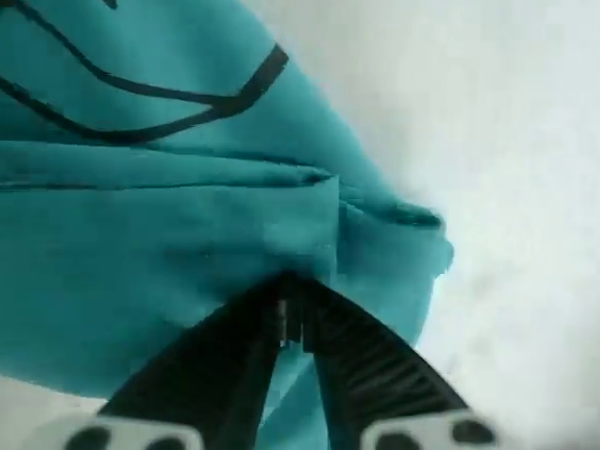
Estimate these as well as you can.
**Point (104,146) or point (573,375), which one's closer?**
point (104,146)

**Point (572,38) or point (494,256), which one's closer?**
point (572,38)

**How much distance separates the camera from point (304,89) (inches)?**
4.5in

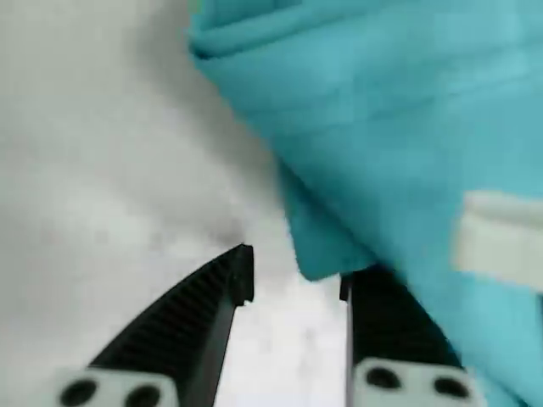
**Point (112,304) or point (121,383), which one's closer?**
point (121,383)

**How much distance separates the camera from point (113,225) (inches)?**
5.0in

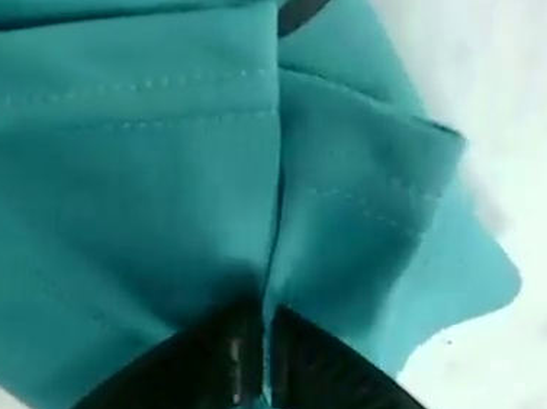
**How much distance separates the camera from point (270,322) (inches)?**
5.3in

